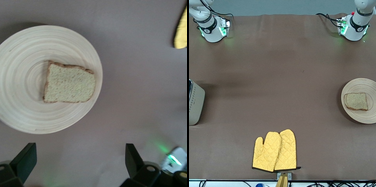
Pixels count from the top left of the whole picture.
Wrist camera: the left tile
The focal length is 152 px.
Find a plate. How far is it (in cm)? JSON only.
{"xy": [11, 77], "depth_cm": 36.3}
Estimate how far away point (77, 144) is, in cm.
60.8
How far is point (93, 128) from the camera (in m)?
0.609
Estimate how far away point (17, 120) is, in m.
0.411
